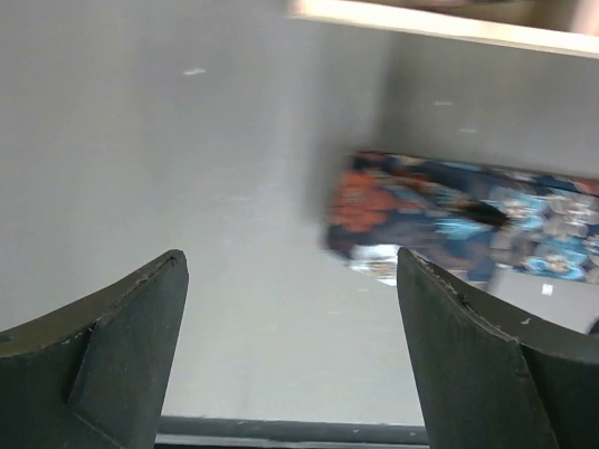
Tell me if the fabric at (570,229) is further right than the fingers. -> yes
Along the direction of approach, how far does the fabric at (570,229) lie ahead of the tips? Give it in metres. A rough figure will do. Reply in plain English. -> The fabric at (570,229) lies ahead of the gripper tips, along the gripper axis, by 0.07 metres.
